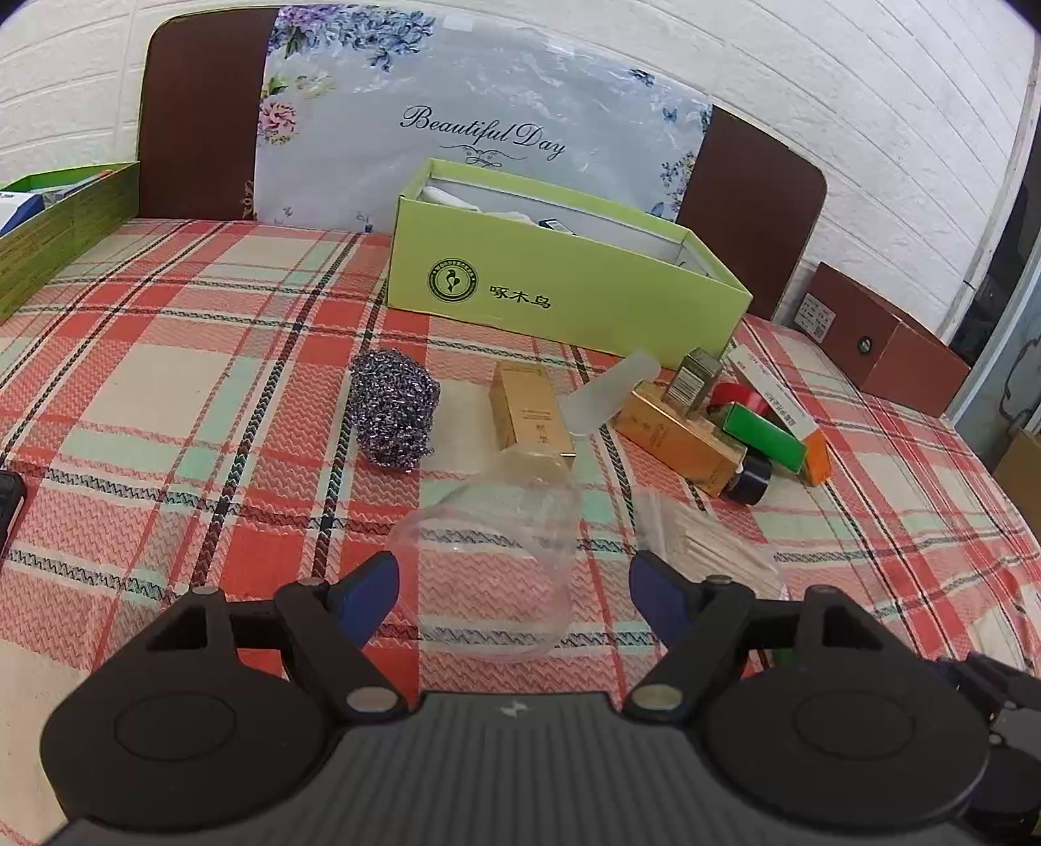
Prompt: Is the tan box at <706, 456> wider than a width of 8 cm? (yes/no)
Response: No.

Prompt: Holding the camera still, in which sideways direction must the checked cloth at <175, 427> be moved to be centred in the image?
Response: Right.

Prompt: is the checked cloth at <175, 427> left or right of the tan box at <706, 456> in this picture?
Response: Left.

